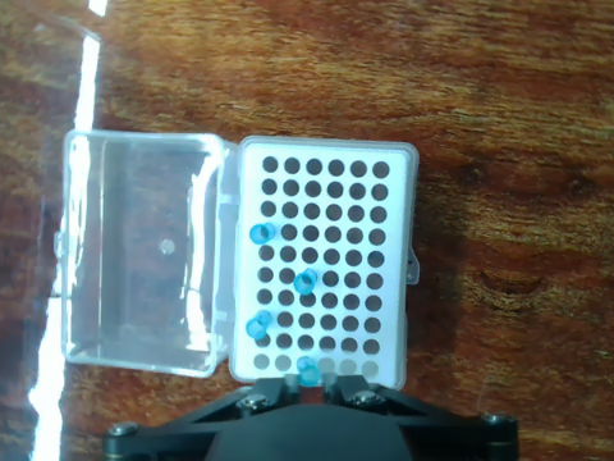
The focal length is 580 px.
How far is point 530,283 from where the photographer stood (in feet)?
1.05

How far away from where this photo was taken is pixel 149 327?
340mm

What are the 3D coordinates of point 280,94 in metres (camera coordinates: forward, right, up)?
(0.325, -0.015, 0.077)

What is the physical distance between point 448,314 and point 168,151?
0.604 feet

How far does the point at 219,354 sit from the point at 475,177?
175 mm

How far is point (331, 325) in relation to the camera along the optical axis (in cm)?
27.3

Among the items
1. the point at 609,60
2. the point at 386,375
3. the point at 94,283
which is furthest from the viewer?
the point at 94,283

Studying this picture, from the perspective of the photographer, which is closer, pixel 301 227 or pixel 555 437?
pixel 301 227

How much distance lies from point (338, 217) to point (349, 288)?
0.03 metres

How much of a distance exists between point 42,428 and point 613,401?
331 millimetres

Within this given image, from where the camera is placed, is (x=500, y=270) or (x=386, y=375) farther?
(x=500, y=270)

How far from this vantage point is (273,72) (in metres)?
0.32

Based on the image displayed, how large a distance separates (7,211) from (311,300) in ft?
0.64

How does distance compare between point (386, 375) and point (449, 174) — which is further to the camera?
point (449, 174)

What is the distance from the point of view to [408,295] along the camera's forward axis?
1.071ft

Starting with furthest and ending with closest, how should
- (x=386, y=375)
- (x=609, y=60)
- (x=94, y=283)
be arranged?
(x=94, y=283)
(x=609, y=60)
(x=386, y=375)

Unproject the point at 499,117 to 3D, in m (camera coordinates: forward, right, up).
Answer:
(0.315, 0.106, 0.062)

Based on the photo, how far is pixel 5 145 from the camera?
341 mm

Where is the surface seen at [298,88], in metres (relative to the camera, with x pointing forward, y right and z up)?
(0.324, -0.005, 0.079)

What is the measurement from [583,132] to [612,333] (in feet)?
0.37

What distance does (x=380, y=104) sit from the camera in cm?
32.0

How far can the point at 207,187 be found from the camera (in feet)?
1.09

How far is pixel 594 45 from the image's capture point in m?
0.31
